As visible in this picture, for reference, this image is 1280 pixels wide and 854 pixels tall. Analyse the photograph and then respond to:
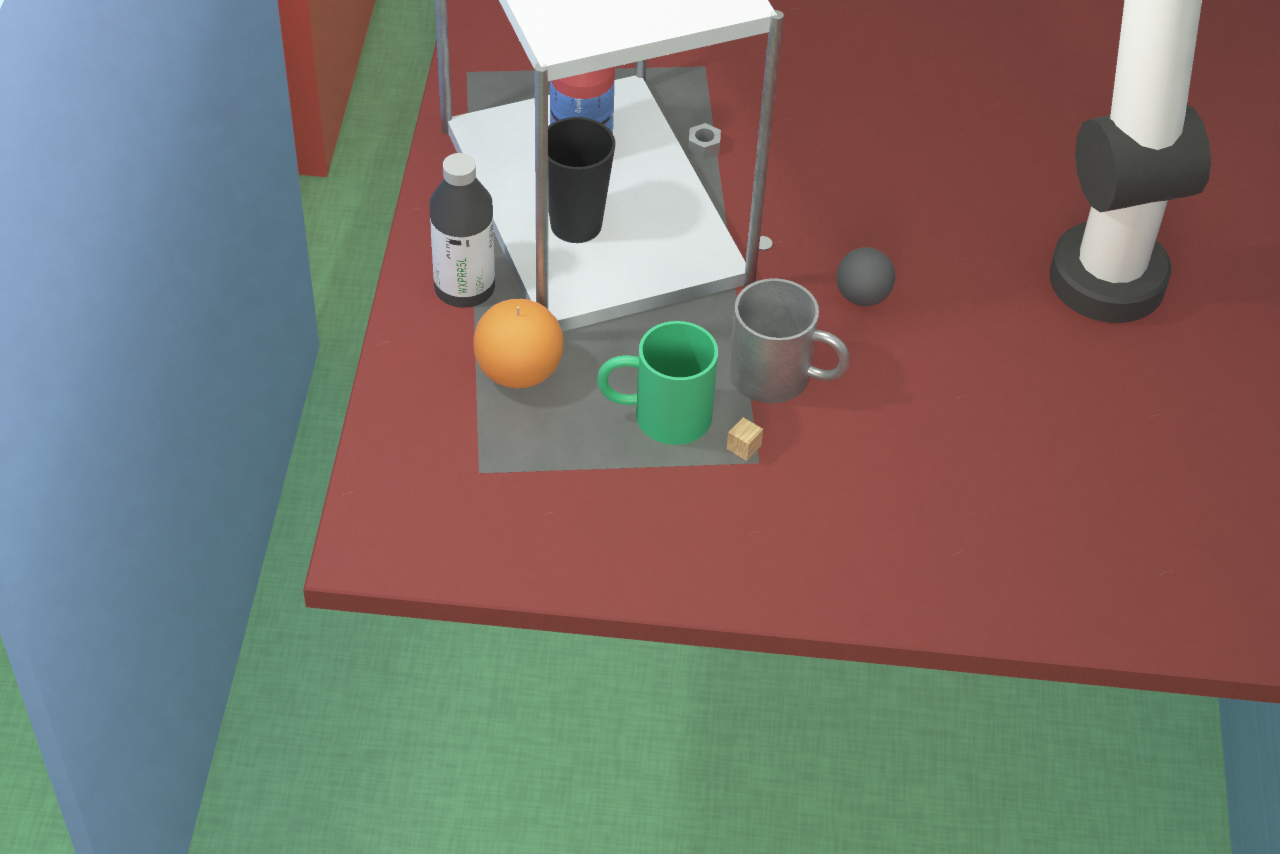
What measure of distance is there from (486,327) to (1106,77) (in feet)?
2.58

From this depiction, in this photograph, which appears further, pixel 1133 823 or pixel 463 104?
pixel 1133 823

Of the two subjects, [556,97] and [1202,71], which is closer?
[556,97]

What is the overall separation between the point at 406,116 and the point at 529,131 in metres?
1.38

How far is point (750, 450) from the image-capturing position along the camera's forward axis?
197.1cm

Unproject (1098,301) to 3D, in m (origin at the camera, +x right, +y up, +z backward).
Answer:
(0.439, 0.120, -2.081)

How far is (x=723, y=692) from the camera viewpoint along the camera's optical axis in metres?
2.87

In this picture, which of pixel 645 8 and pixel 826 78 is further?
pixel 826 78

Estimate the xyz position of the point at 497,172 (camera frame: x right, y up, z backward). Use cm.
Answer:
(-14.3, 25.6, -218.5)

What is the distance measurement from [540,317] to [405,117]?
1.66m

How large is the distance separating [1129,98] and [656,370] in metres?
0.49

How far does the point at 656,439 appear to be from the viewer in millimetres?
1988

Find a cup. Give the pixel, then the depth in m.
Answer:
[578,177], 2.044 m

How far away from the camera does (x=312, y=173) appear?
3.46m

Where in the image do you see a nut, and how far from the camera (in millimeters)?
(701,136), 2245 millimeters

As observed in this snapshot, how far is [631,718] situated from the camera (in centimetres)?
283.8

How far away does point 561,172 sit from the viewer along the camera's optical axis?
204.2 cm

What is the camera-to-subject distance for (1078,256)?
2.11 m

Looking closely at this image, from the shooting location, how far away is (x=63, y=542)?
2.05 meters
